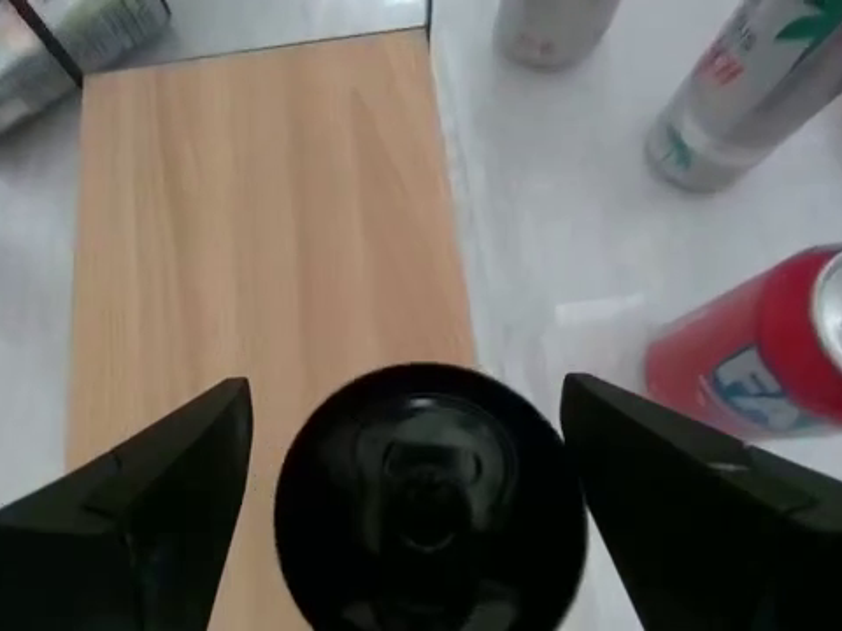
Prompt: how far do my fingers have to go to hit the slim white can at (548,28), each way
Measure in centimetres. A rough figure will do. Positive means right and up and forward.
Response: (10, 9, 26)

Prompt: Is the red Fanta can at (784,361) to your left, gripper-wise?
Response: No.

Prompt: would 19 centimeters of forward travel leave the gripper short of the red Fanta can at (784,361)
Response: No.

